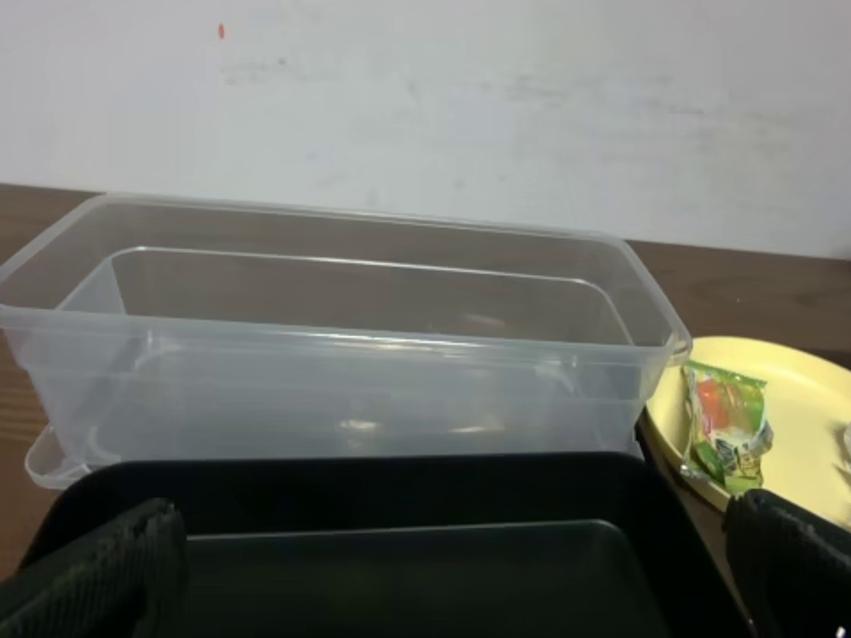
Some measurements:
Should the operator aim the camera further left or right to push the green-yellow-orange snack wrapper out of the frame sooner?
Left.

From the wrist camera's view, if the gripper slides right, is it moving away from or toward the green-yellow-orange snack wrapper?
Toward.

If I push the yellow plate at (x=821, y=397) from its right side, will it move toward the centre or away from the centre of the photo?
Toward the centre.

